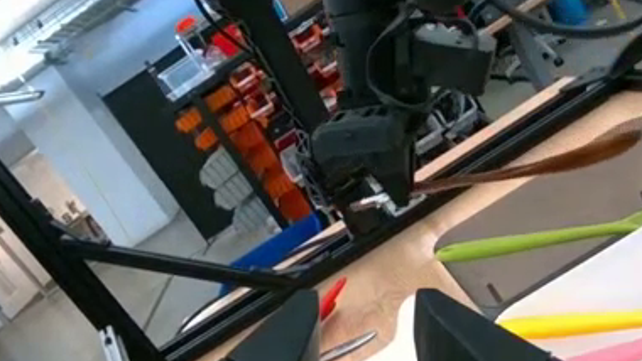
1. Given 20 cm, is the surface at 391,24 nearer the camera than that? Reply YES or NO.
NO.
